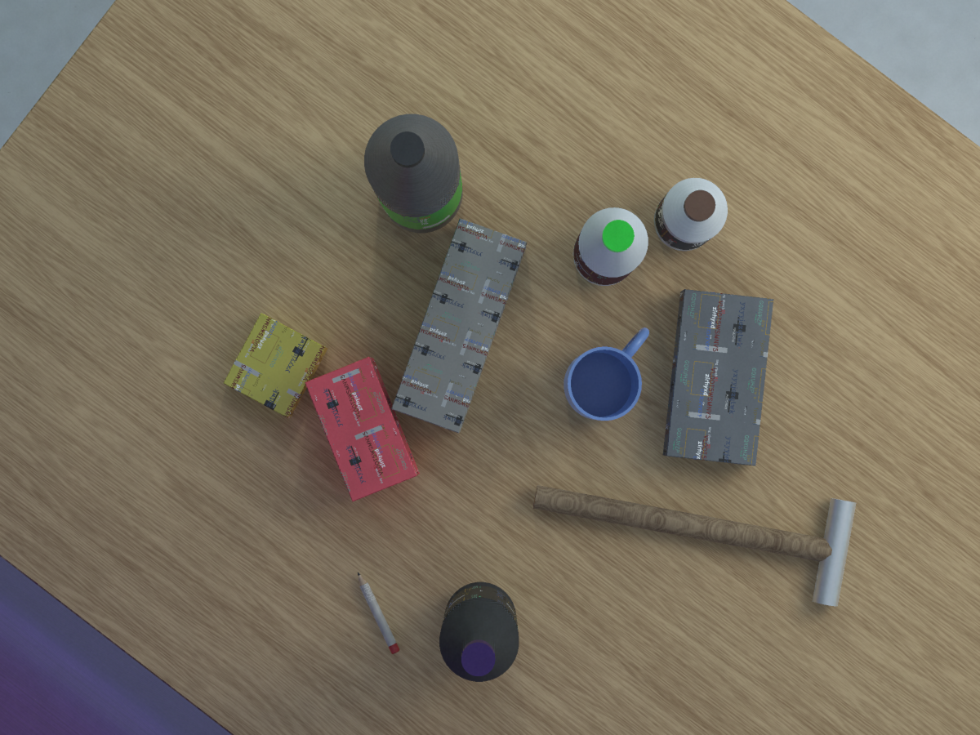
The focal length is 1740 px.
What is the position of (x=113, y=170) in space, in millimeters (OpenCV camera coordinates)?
(-400, -210, 1846)

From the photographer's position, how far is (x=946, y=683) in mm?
1833

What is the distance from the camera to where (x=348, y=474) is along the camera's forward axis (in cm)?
176.6

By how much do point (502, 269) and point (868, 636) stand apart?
21.62 inches

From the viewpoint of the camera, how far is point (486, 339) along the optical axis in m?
1.767

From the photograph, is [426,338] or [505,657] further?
[426,338]

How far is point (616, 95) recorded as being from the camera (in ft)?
6.060

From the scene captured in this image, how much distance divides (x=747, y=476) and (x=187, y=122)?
0.703 metres

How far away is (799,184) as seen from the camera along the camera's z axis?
1.845 metres

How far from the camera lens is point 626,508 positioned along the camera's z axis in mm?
1813

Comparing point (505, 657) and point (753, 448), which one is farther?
point (753, 448)

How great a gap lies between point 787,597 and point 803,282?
1.093ft

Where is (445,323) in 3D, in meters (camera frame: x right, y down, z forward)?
(-0.045, -0.044, 1.767)

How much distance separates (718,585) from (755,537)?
68 mm

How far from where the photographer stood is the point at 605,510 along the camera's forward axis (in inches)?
71.33

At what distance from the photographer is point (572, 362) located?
5.923 ft

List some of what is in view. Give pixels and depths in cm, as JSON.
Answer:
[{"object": "box", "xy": [718, 377], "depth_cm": 180.1}]
